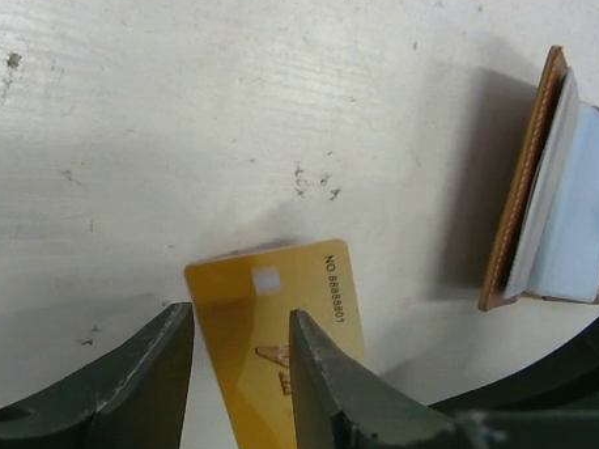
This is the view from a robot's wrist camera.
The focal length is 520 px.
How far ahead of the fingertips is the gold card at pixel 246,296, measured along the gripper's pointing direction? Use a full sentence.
Depth-wise, along the approach, the gold card at pixel 246,296 lies in front of the fingers by 17 mm.
